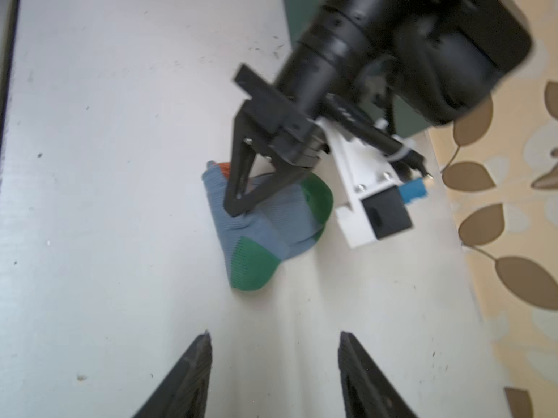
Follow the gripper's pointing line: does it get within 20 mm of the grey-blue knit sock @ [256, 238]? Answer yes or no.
no
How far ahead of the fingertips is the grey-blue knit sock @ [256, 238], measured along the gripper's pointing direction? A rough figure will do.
Looks like 12 cm.
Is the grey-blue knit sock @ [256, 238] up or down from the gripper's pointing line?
It's down.
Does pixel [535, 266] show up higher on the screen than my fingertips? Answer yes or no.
Yes.
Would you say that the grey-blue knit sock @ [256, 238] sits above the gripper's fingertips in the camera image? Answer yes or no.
Yes.
